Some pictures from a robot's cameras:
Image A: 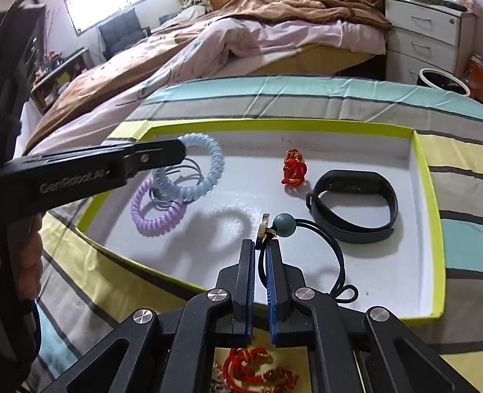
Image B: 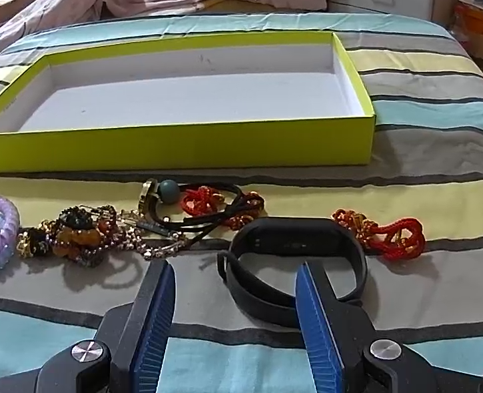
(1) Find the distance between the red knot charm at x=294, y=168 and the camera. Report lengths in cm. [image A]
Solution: about 18.2cm
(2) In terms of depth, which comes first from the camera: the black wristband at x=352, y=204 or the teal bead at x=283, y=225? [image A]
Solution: the teal bead
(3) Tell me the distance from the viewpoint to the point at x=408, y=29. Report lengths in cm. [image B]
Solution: about 42.2cm
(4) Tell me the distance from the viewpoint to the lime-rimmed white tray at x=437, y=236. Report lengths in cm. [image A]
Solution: about 10.3cm
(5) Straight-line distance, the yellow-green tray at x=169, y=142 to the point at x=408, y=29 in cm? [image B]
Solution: about 34.1cm
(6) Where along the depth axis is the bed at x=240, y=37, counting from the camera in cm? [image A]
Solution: about 67.8cm
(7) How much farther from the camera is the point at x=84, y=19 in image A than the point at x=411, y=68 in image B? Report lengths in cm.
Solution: 135.4cm
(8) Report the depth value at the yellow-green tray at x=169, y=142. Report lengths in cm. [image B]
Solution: about 23.7cm
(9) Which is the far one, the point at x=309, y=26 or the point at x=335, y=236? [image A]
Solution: the point at x=309, y=26
